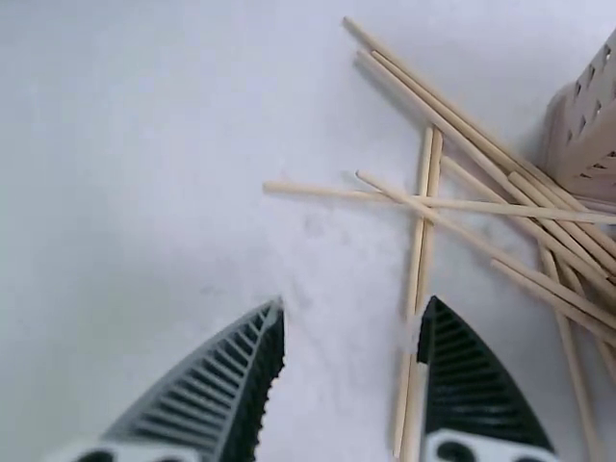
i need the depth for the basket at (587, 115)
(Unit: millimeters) 190
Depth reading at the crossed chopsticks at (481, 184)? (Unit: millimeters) 229
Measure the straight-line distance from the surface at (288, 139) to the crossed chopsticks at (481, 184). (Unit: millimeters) 106
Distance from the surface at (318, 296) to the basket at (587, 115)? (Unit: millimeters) 151
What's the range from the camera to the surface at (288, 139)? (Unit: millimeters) 247
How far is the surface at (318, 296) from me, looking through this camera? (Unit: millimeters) 238
